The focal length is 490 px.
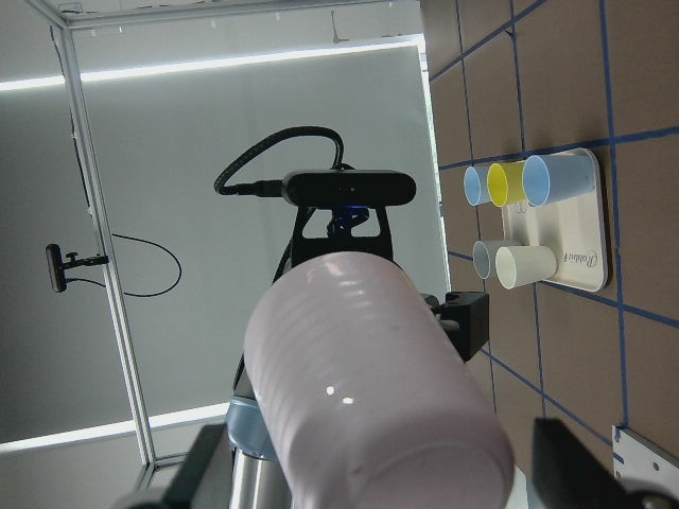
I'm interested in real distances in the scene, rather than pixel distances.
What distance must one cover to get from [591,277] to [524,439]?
50.8cm

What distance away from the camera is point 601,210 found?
2.401ft

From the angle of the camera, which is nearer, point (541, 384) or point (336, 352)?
point (336, 352)

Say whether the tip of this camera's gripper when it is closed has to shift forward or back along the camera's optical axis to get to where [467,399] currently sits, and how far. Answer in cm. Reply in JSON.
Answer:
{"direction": "back", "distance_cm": 2.4}

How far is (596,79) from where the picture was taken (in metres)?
0.698

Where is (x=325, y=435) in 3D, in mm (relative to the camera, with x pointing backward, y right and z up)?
(-132, -4, -48)

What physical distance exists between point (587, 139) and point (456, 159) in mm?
520

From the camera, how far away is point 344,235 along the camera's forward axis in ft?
1.106

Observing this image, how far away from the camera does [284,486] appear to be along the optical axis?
1.682 feet

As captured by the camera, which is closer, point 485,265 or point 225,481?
point 225,481

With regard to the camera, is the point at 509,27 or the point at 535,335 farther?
the point at 535,335

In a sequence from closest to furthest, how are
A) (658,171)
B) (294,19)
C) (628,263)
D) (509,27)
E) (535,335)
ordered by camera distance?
(658,171)
(628,263)
(509,27)
(535,335)
(294,19)

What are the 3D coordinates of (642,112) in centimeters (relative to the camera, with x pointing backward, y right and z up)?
(-62.4, 38.2, 18.0)

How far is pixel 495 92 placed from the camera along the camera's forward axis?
99.4cm

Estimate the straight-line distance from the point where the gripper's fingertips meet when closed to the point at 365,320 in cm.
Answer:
3.6

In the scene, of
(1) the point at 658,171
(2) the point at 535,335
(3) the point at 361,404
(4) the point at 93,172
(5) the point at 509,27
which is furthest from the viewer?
(4) the point at 93,172

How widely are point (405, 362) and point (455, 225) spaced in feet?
3.992

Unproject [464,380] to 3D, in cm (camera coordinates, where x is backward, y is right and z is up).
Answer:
(-14.4, 3.6, -3.7)

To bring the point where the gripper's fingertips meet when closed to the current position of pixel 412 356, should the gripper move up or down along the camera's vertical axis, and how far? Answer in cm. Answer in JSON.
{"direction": "up", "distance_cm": 2.7}

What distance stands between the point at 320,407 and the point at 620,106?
68.9cm

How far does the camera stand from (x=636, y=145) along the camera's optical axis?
64.3 centimetres

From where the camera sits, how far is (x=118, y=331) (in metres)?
1.295

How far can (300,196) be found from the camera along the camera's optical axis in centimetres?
31.5

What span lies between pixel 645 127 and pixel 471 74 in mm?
527

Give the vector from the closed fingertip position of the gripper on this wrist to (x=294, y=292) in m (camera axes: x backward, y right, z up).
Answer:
(-0.026, -0.030, 0.043)

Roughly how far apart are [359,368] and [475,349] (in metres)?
0.112

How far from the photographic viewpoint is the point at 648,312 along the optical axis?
2.198ft
